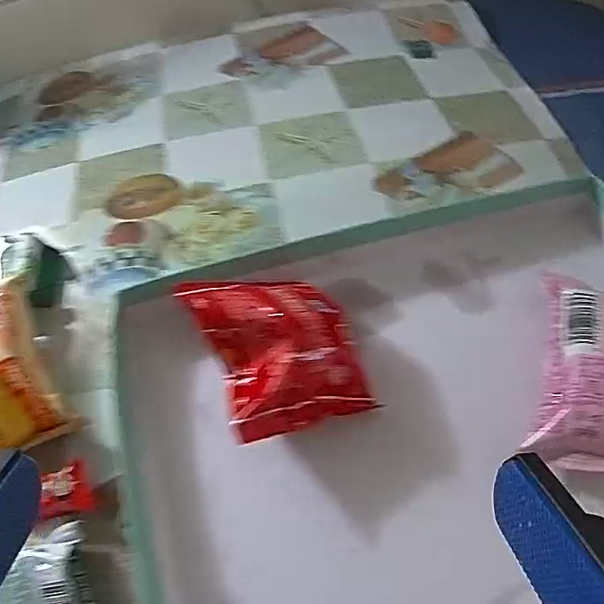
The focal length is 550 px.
Q: gripper aperture needed for the red bag?
[A] 6 cm
[B] 11 cm
A: A
Q: What depth would a depth sensor at the camera report for the pink packet?
[A] 80 cm
[B] 41 cm
[C] 11 cm
[D] 21 cm
A: D
Q: How far does the camera sit from the red bag?
[A] 13 cm
[B] 23 cm
[C] 7 cm
A: B
